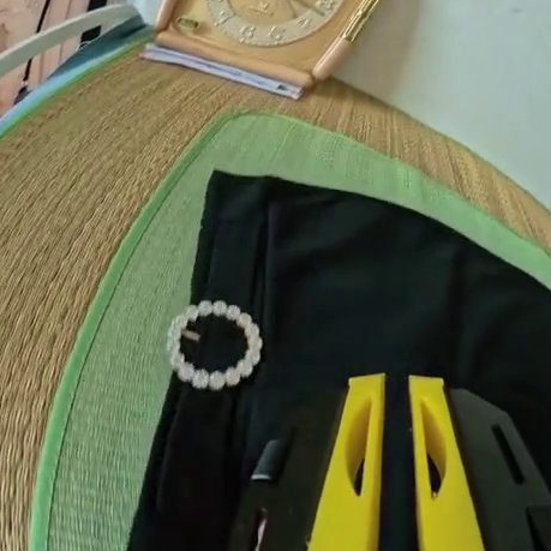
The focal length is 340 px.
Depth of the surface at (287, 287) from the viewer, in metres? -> The camera is 0.317 m from the surface at (287, 287).
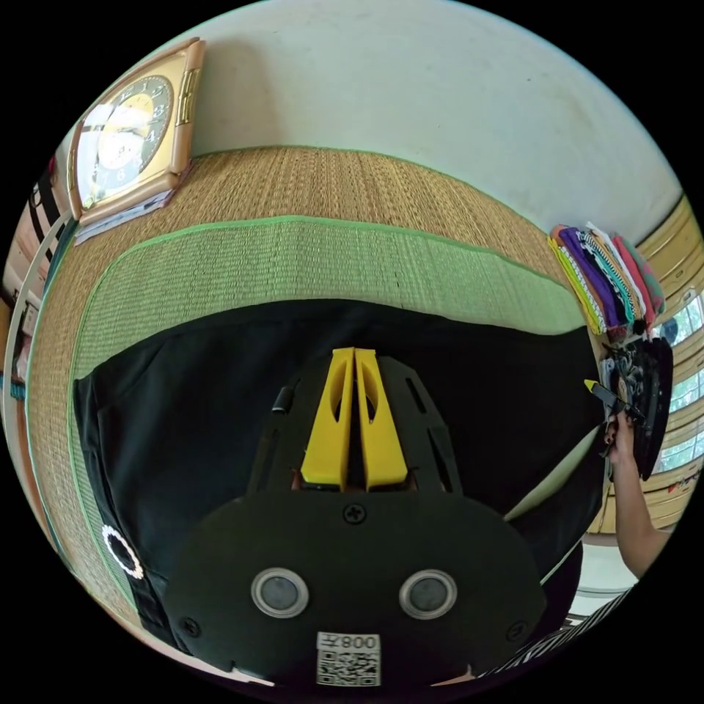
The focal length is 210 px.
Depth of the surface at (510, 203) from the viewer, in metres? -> The camera is 0.399 m from the surface at (510, 203).
